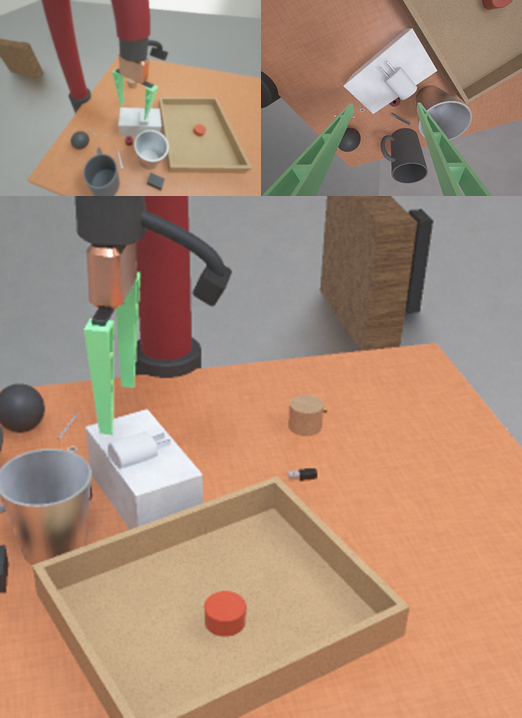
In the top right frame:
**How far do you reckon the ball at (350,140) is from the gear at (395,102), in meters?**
0.135 meters.

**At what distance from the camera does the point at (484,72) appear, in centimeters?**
25.3 centimeters.

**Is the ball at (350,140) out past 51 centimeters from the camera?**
No.

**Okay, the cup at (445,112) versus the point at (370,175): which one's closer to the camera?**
The cup at (445,112).

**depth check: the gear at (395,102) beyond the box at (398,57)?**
Yes.

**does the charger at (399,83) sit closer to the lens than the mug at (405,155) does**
Yes.

